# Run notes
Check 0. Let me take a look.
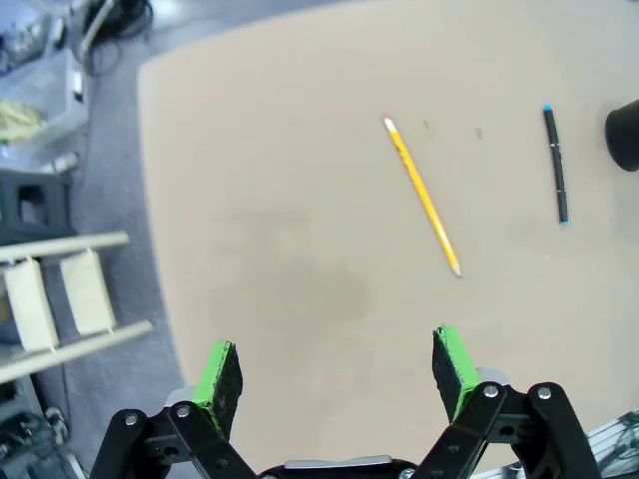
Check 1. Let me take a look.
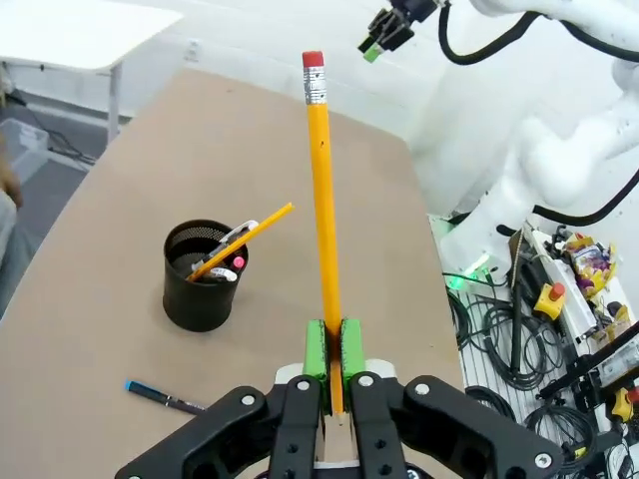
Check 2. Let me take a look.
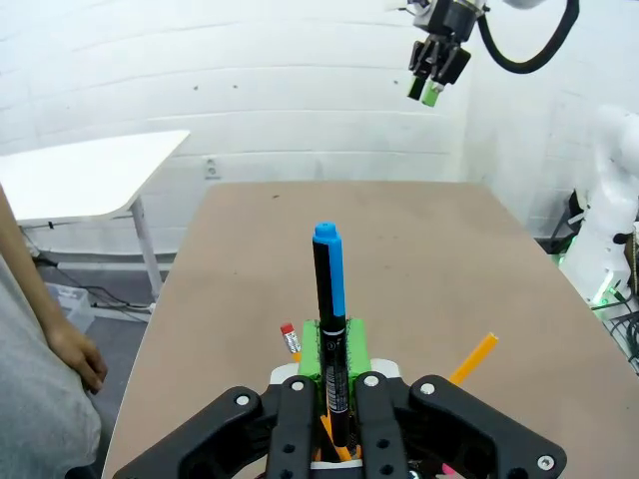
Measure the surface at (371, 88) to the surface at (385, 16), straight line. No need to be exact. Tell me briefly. Close to 34 cm.
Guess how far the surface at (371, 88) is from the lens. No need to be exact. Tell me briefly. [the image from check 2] Around 152 cm.
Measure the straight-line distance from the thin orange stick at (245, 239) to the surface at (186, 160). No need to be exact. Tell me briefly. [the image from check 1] Somewhere around 28 cm.
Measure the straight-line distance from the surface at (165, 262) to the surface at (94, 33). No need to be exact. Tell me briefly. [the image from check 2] Roughly 127 cm in a straight line.
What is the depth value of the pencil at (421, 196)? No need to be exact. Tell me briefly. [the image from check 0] It's about 35 cm away.
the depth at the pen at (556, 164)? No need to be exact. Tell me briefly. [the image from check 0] About 33 cm from the camera.
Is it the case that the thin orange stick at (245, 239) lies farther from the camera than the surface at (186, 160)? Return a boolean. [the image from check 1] False
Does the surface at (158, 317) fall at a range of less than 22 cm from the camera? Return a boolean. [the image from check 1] False
